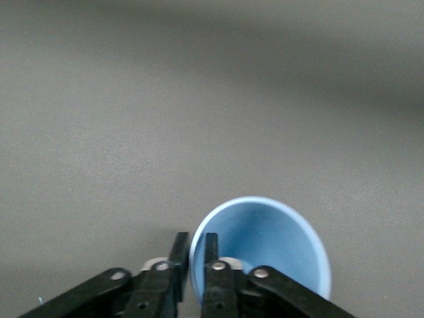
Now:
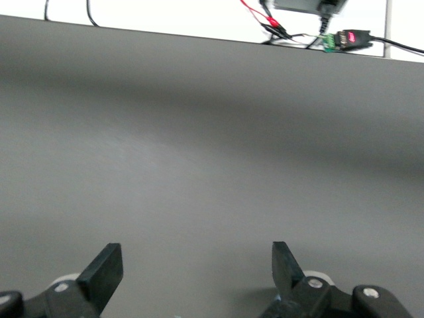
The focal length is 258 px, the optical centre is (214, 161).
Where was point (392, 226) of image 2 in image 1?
[377, 175]
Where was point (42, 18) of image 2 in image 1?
out of view
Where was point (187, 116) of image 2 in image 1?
[110, 22]
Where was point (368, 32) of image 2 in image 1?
out of view
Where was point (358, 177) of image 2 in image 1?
[329, 108]
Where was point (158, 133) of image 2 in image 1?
[66, 38]
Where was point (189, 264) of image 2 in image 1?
[76, 209]
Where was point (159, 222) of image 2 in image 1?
[43, 148]
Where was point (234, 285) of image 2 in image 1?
[139, 246]
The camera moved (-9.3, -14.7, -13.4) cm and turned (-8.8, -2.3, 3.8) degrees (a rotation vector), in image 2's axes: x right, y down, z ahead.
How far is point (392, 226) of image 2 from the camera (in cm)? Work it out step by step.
Match in image 1: (377, 175)
Lens distortion: small
Corrected for the turn = (377, 175) rotated by (8.8, 2.3, -3.8) degrees = (392, 124)
Disparity in y = 124 - 226 = -102 px
Pixels from centre = 124 - 161 = -37 px
Depth = (focal length × move down - pixels from centre × move ahead) / disparity = (258 × (-14.7) - (-37) × (-13.4)) / (-102) = (-3792.6 - 495.8) / (-102) = -4288.4 / (-102) = 42.0 cm
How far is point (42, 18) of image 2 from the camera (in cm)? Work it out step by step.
Match in image 1: out of view, so can't triangulate
Estimated depth ≈ 48.5 cm
